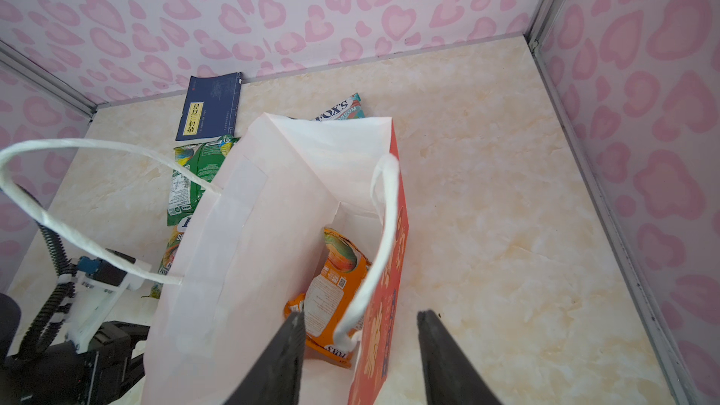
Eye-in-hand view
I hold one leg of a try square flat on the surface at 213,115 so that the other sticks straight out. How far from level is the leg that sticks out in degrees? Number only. 86
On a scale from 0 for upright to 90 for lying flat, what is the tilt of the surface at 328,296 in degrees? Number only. 53
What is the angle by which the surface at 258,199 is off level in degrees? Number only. 87
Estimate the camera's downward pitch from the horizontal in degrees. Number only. 67
